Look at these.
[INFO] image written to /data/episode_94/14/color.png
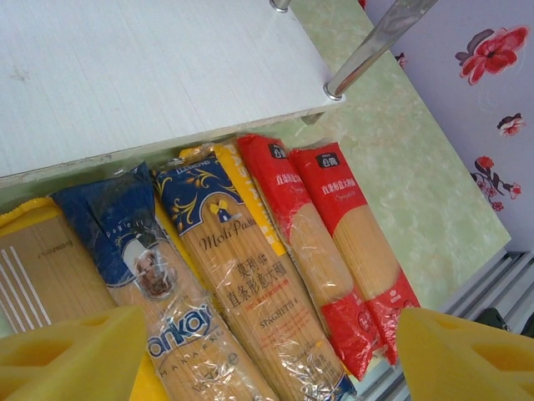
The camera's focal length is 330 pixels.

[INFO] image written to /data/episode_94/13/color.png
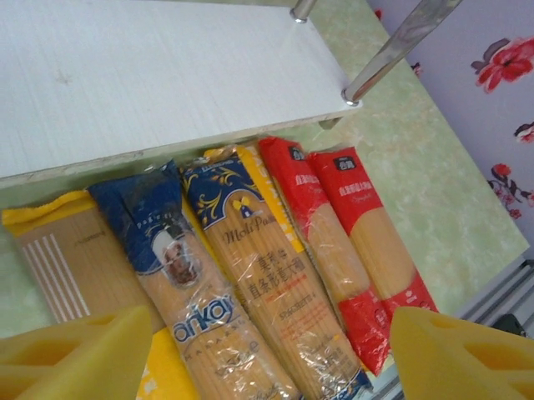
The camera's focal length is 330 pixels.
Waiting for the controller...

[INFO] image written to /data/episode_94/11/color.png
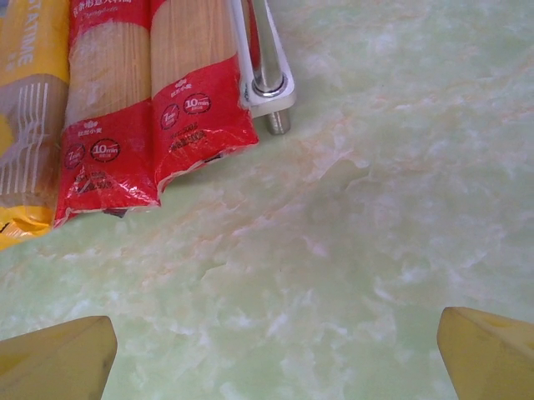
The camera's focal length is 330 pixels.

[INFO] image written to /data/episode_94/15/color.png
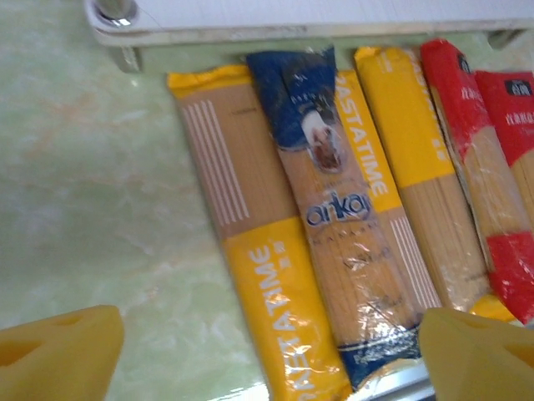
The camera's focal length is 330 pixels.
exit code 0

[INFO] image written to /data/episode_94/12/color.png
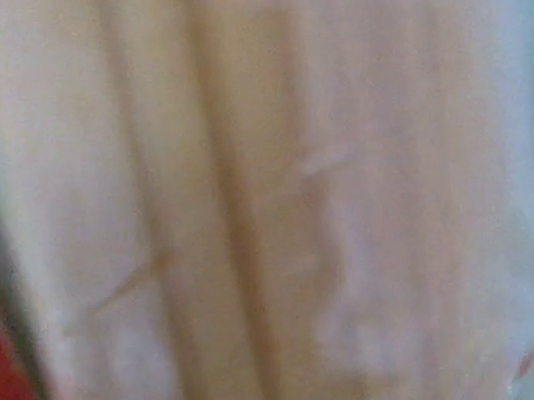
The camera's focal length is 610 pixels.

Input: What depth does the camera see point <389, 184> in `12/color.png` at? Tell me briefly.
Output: Roughly 2.3 inches.
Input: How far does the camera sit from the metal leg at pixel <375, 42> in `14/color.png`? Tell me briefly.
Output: 14.9 inches from the camera.
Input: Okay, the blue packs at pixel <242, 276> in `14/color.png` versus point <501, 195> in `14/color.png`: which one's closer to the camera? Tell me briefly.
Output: the blue packs at pixel <242, 276> in `14/color.png`
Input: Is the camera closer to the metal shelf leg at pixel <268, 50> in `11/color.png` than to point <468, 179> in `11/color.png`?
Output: Yep
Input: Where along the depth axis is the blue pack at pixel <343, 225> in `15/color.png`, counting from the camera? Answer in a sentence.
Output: The depth is 10.2 inches.
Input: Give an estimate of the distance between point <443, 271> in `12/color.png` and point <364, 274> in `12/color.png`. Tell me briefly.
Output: Roughly 0.4 inches in a straight line.
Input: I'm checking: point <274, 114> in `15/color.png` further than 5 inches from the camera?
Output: Yep
